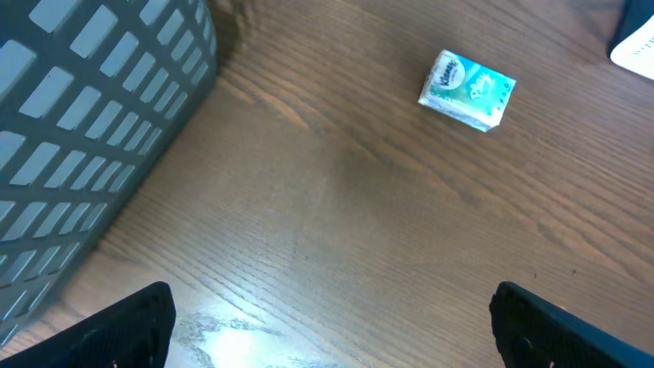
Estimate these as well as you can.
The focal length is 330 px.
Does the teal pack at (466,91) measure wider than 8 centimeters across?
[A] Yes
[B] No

[B] No

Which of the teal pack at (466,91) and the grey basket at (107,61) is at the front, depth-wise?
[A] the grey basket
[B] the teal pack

[A] the grey basket

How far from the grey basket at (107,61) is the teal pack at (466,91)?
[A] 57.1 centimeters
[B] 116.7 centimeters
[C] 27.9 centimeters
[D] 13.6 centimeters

[C] 27.9 centimeters

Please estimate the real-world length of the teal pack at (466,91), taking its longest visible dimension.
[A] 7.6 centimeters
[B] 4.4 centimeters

[A] 7.6 centimeters

